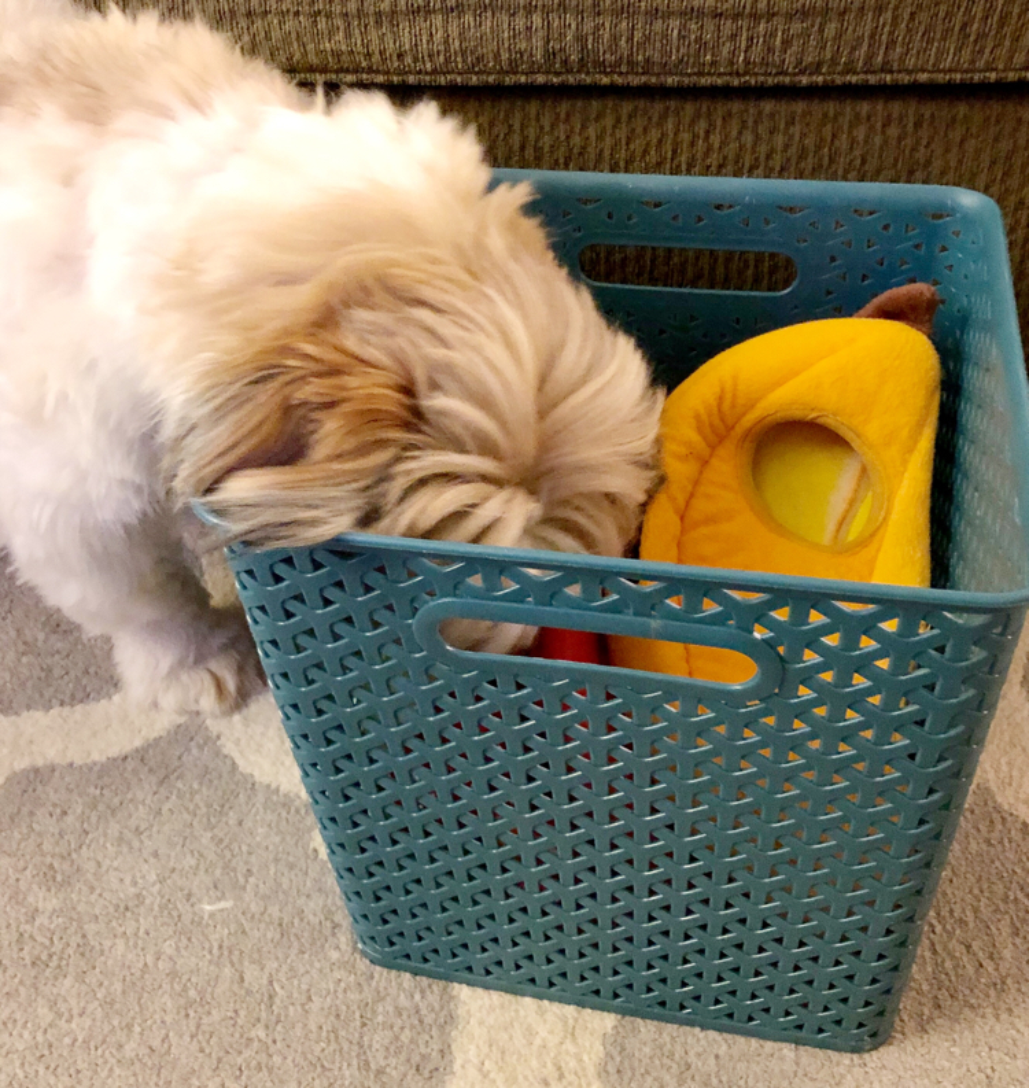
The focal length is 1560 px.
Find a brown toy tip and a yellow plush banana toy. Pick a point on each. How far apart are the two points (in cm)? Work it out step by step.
Brown toy tip: pixel (906, 306), depth ≈ 65.3 cm
Yellow plush banana toy: pixel (799, 463), depth ≈ 68.1 cm
Difference in the image plane ≈ 7.6 cm
Depth difference = 68.1 − 65.3 = 2.8 cm
Straight-line distance = √(difference in the image plane² + depth difference²) = √(7.6² + 2.8²) = 8.1 cm
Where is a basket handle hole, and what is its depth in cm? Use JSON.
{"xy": [689, 266], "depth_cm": 80.8}
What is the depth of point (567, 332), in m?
0.562
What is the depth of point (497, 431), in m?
0.536
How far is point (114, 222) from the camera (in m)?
0.566
